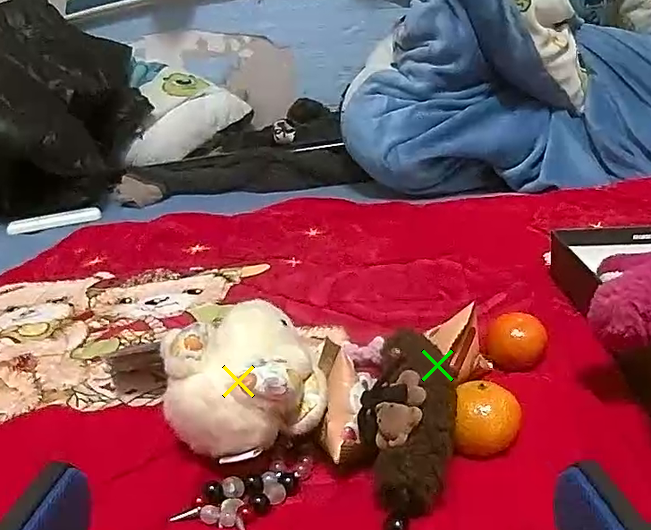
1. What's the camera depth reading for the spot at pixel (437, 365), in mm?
262 mm.
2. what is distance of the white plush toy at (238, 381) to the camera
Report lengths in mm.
The depth is 225 mm.
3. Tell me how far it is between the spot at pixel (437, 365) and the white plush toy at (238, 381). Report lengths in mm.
98 mm or so.
